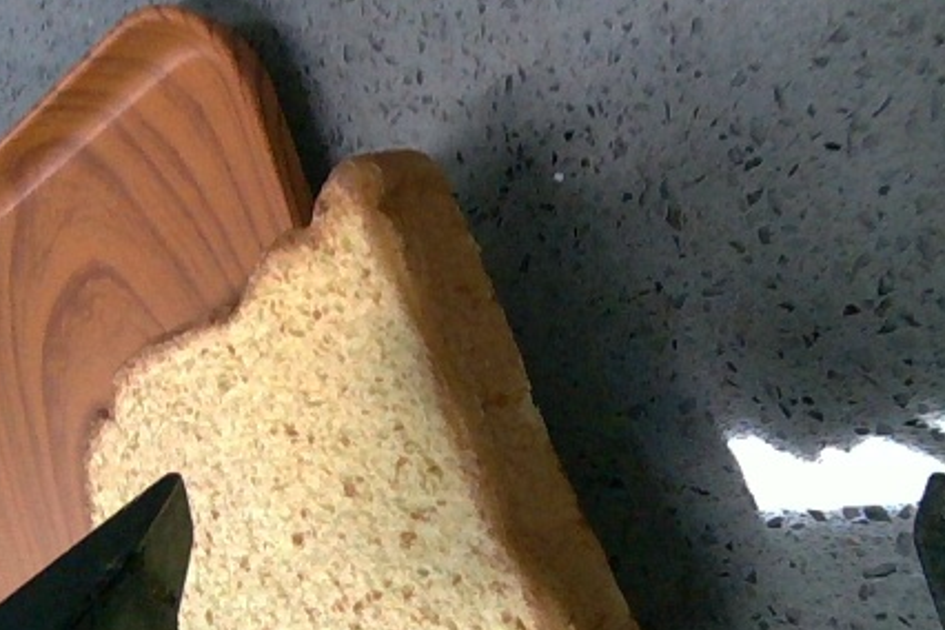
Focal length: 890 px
distance from camera to the orange tray at x=123, y=211?
8.7in.
Must the jaws be moved left so they line up with the orange tray at x=123, y=211? (yes/no)
Yes.
